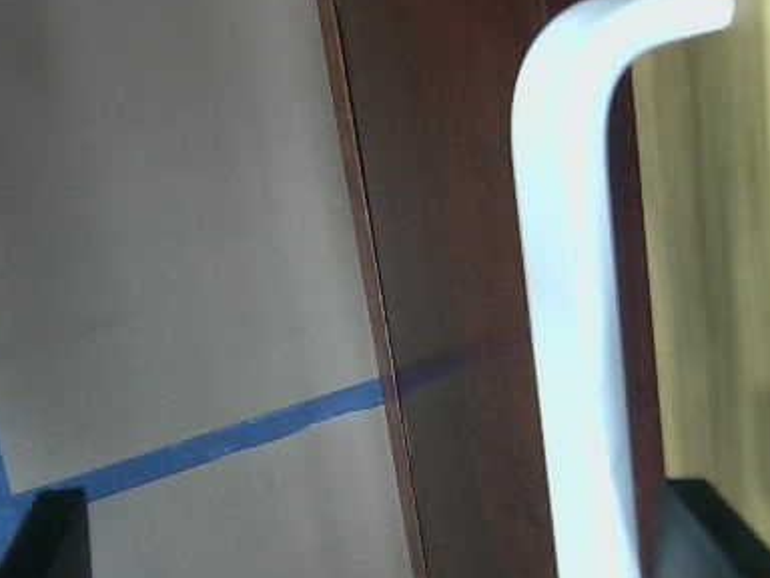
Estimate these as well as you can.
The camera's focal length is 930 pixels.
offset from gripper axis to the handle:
right: 0.027 meters; up: 0.076 meters
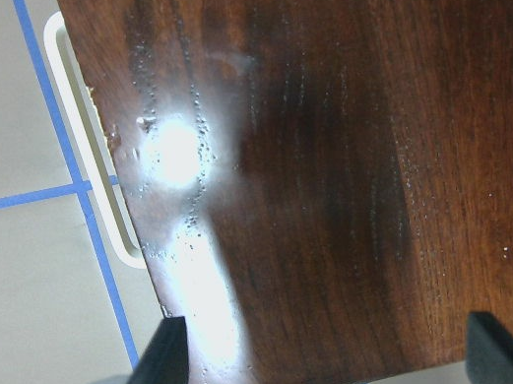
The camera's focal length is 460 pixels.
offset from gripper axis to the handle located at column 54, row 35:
left: 0.151 meters; up: 0.118 meters
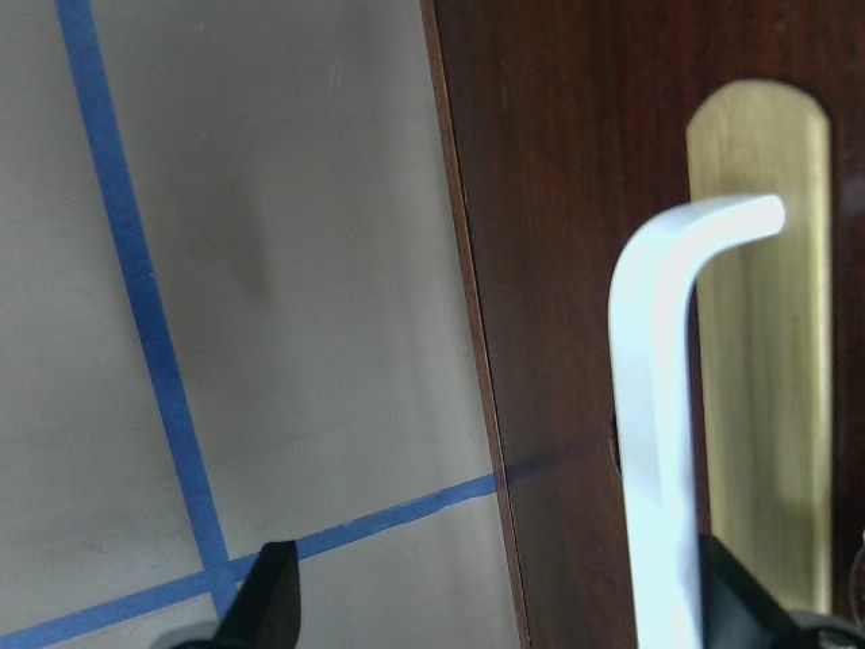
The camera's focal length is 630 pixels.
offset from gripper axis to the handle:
right: 0.028 meters; up: 0.074 meters
